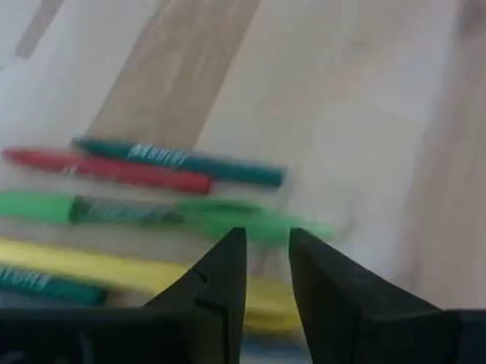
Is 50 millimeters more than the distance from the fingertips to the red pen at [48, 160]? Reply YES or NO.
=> NO.
